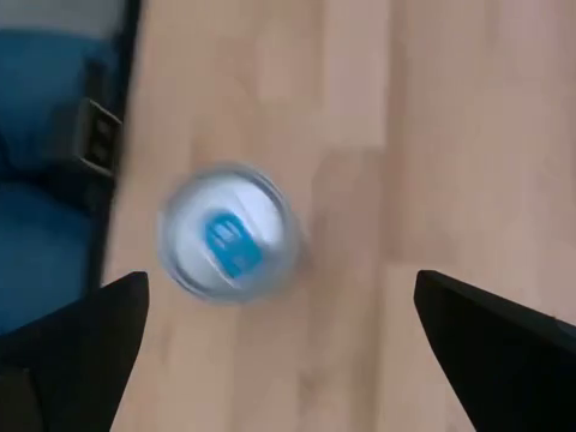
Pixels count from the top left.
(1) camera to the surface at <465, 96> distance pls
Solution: Its depth is about 0.277 m.
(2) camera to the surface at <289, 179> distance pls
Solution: Its depth is about 0.279 m.
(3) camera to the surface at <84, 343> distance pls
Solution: Its depth is about 0.070 m.
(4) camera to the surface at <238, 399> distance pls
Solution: Its depth is about 0.258 m.
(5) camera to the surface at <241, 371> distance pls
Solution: Its depth is about 0.260 m.
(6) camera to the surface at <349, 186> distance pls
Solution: Its depth is about 0.274 m.
